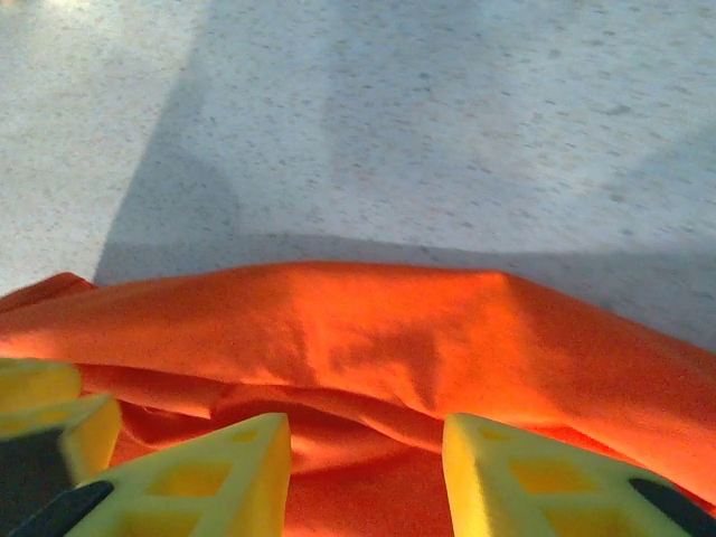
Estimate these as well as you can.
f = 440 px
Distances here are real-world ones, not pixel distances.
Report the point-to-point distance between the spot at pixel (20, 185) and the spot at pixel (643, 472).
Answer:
Approx. 0.569 m
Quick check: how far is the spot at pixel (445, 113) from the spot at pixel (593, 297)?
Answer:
Approx. 0.130 m
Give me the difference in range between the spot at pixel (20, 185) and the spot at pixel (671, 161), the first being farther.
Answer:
Approx. 0.250 m
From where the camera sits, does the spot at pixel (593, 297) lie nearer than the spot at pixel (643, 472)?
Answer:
No
